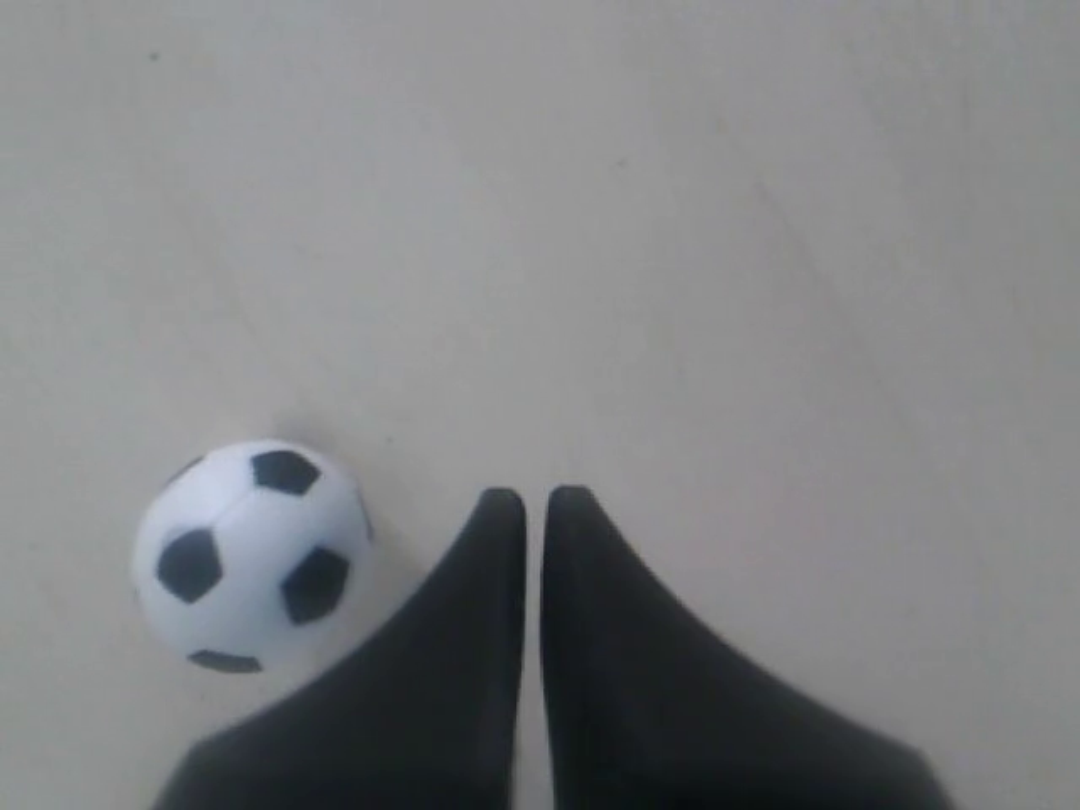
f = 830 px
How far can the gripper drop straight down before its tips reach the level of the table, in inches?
1.0
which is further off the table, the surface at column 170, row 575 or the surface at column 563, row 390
surface at column 170, row 575
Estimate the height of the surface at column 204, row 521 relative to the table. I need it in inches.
1.2
